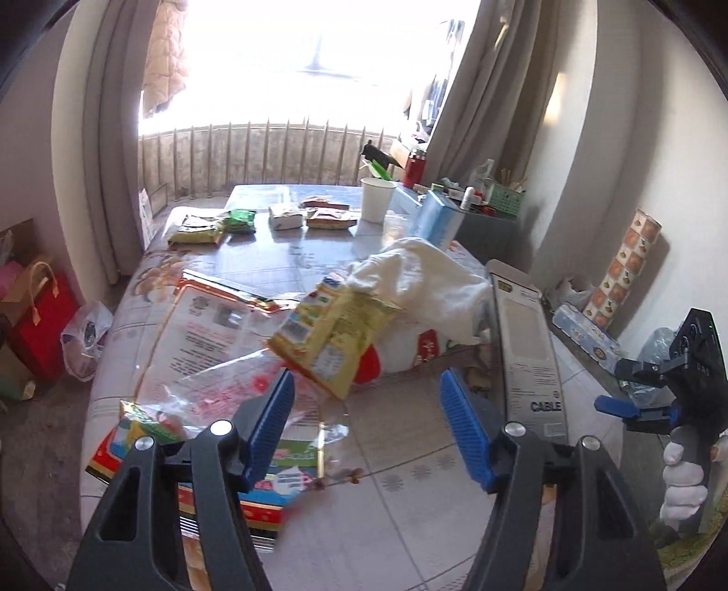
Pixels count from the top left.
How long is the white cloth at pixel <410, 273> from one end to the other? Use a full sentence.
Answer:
The longest side of the white cloth at pixel <410, 273> is approximately 4.5in.
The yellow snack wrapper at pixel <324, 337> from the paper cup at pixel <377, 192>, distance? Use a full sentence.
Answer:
From the yellow snack wrapper at pixel <324, 337> to the paper cup at pixel <377, 192> it is 15.7in.
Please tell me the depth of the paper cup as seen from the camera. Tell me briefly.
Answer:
The paper cup lies at roughly 20.6in from the camera.
